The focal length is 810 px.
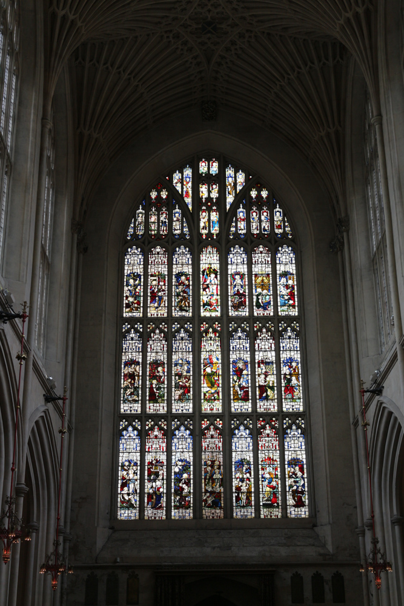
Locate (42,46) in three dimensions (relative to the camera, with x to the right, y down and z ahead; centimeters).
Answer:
(-327, -523, 1652)

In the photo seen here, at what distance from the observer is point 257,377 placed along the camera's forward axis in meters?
20.7

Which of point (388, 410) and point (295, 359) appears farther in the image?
point (295, 359)

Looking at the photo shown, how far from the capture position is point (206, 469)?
65.3ft

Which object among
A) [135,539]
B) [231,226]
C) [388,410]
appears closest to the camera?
[388,410]

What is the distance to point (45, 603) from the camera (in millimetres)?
16516

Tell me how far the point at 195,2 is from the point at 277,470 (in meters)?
11.4

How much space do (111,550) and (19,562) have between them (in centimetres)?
298

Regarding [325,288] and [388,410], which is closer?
[388,410]

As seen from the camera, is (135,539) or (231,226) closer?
(135,539)

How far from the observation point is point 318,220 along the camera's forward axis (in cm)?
2155

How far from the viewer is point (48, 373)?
59.4ft

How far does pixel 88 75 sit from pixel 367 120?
7.03m

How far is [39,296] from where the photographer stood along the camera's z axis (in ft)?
59.9

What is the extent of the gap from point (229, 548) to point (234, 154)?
10.7 meters

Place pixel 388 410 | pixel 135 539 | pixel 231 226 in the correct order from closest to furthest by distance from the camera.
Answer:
pixel 388 410 < pixel 135 539 < pixel 231 226

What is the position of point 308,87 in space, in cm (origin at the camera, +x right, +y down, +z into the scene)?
(273, -551, 2067)

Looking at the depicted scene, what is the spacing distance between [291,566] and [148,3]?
13.2 m

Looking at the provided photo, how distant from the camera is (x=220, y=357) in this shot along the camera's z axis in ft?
68.8

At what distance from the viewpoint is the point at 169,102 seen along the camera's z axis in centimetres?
2228

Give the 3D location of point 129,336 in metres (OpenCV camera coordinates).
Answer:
(-1.91, 0.88, 21.20)

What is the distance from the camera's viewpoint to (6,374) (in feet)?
43.9

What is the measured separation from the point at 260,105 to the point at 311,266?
15.2 feet
